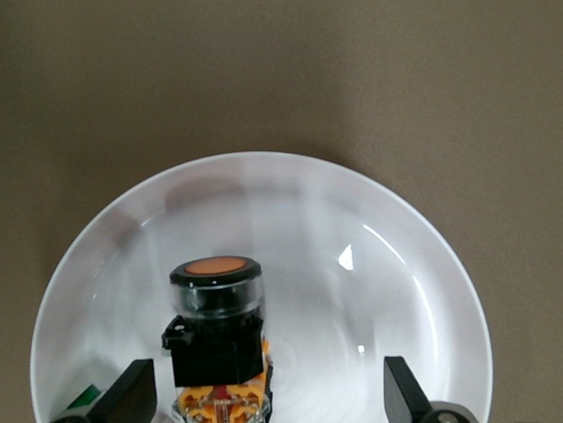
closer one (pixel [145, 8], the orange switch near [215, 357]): the orange switch near [215, 357]
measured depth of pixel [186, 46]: 16.4 centimetres
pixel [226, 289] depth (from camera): 13.6 centimetres
